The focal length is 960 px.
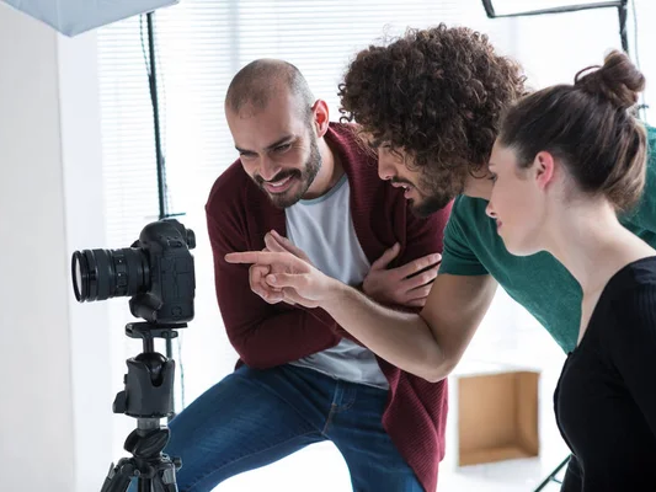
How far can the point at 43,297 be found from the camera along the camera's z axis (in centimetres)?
278

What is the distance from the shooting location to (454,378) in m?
3.22

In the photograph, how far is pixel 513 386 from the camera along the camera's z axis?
10.8ft

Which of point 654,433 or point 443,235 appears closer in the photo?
point 654,433

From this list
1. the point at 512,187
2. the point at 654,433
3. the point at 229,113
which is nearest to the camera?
the point at 654,433

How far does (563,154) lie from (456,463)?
2028mm

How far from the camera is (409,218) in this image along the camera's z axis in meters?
1.98

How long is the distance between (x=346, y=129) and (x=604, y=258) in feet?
3.09

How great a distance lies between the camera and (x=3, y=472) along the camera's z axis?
2816mm

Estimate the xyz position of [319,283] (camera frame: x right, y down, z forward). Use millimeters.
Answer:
(-16, 69, 1752)

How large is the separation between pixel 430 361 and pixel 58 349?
55.4 inches

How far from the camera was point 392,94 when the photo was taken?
168cm

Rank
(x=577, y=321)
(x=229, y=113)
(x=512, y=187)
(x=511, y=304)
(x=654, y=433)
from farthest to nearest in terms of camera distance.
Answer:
(x=511, y=304)
(x=229, y=113)
(x=577, y=321)
(x=512, y=187)
(x=654, y=433)

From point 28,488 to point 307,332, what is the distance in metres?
1.32

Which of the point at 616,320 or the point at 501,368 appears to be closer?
the point at 616,320

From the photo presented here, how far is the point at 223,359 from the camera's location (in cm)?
324

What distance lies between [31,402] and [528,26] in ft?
6.94

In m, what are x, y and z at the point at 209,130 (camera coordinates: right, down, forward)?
(-0.39, -0.38, 3.15)

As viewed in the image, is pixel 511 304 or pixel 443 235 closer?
pixel 443 235

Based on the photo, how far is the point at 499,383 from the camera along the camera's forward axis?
3.27m

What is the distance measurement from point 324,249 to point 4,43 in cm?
127

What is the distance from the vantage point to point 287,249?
1.85 m

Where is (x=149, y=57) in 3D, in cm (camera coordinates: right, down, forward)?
(-52, -55, 278)
